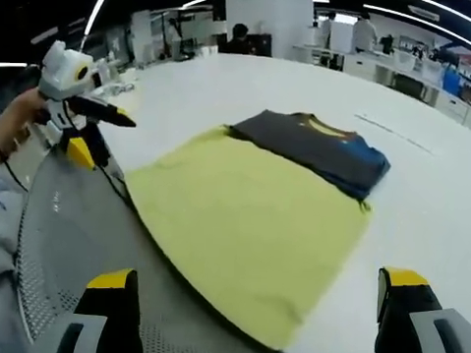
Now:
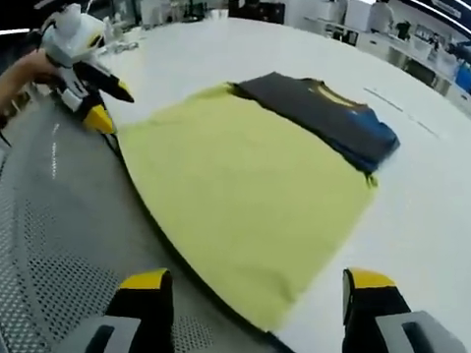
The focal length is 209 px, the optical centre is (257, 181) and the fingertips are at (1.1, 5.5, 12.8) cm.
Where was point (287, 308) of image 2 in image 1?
[295, 328]
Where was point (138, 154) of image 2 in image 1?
[146, 197]
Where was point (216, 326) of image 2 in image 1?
out of view
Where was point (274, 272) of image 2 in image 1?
[281, 297]
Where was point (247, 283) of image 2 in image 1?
[256, 309]
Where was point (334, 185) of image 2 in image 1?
[330, 215]
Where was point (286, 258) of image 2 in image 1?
[291, 284]
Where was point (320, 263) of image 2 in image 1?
[322, 286]
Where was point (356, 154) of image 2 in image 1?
[348, 183]
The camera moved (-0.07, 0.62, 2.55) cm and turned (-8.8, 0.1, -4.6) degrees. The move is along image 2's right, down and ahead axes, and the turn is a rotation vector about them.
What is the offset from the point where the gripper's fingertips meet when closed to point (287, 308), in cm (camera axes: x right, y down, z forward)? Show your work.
Same point in image 1: (295, 328)
Lens distortion: too large to triangulate
Depth by eye: about 16.3 cm
Right of the camera: about 2.7 cm
Down from the camera: about 11.6 cm
From the fingertips = (right, down, depth) - fingertips = (2.7, 11.6, 16.3) - (1.1, 5.5, 12.8) = (1.6, 6.1, 3.5) cm
If I closed now, would that point be between the fingertips? no
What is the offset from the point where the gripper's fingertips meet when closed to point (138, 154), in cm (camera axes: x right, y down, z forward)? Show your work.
Same point in image 1: (146, 197)
Lens distortion: too large to triangulate
Depth by eye: about 27.4 cm
Right of the camera: about -17.8 cm
Down from the camera: about -4.0 cm
From the fingertips = (right, down, depth) - fingertips = (-17.8, -4.0, 27.4) - (1.1, 5.5, 12.8) = (-18.9, -9.5, 14.6) cm
If I closed now, would that point be between the fingertips? no
